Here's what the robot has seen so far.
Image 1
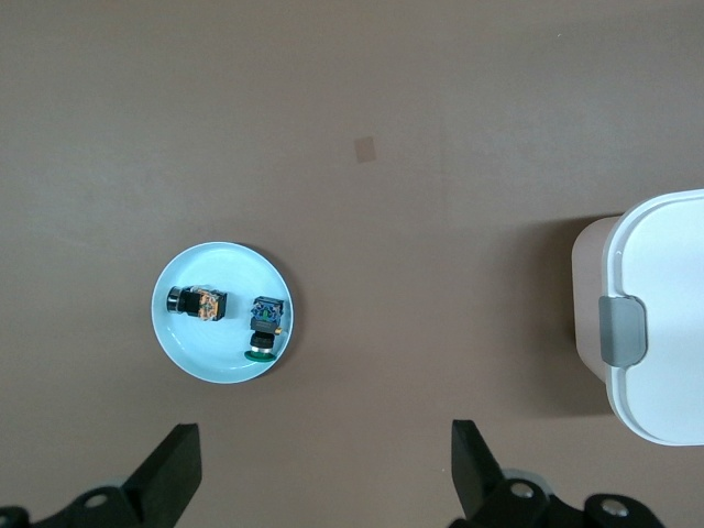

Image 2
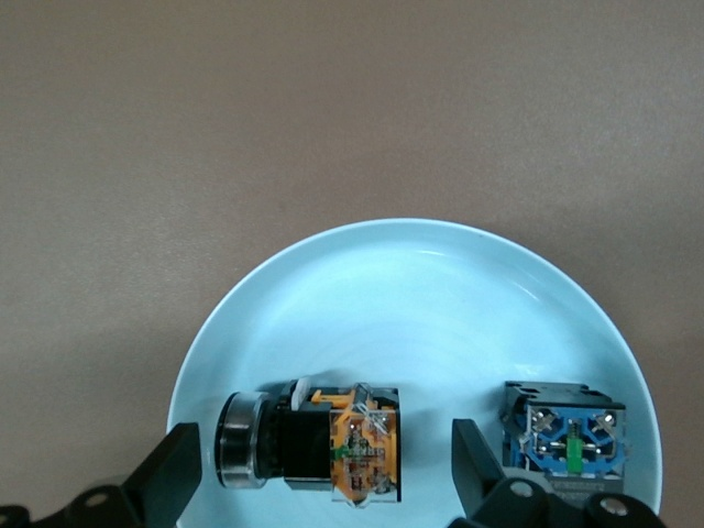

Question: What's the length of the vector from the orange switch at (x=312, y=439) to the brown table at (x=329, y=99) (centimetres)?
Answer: approx. 13.4 cm

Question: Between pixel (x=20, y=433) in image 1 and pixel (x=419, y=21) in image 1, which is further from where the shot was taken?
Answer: pixel (x=20, y=433) in image 1

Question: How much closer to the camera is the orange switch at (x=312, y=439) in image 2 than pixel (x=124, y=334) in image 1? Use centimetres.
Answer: 42.2 cm

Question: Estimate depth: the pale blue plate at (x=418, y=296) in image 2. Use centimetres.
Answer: approx. 17.1 cm

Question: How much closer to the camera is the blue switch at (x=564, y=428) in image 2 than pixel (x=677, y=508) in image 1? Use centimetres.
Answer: 40.7 cm

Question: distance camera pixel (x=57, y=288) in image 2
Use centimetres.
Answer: approx. 18.9 cm

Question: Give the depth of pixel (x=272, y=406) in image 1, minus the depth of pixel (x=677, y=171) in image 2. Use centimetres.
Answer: 40.4 cm

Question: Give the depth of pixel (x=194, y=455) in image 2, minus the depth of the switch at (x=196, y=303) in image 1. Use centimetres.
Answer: -38.3 cm

